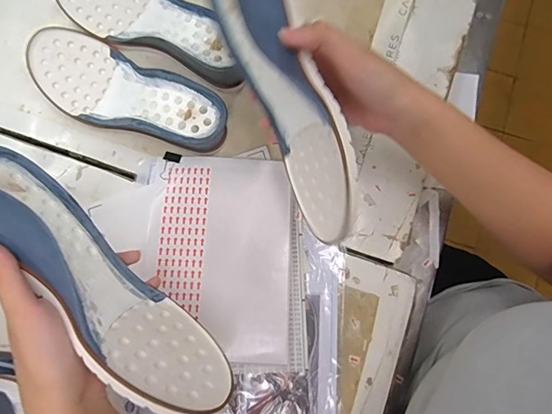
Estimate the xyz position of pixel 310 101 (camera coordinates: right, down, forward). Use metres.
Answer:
(0.026, -0.081, 0.307)

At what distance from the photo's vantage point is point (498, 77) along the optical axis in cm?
135.0

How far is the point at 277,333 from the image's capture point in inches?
15.56

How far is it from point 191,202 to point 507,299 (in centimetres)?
38.1

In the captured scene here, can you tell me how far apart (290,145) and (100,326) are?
21.7 cm

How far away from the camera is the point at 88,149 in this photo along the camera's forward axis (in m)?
0.44

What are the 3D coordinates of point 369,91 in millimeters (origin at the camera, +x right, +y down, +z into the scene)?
(76, -93, 327)

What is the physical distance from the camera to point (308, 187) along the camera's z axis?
0.35 meters

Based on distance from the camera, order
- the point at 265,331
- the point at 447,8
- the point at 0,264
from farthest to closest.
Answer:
the point at 447,8, the point at 265,331, the point at 0,264

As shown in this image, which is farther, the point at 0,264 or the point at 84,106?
the point at 84,106

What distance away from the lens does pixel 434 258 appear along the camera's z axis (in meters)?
0.44

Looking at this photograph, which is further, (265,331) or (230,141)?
(230,141)

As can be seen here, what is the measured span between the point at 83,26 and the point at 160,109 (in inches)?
6.14

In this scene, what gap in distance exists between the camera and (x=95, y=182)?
1.413 ft

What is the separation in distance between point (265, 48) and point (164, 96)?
6.17 inches

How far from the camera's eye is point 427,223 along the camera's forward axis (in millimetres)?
455

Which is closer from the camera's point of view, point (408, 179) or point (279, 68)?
point (279, 68)

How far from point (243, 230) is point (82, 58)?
273 mm

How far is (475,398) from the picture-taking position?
257 millimetres

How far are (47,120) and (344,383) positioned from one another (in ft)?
1.42

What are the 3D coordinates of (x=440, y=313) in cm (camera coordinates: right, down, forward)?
(19.2, 12.6, 46.9)

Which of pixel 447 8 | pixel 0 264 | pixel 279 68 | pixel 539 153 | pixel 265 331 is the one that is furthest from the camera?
pixel 539 153

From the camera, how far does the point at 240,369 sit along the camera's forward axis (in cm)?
38.9
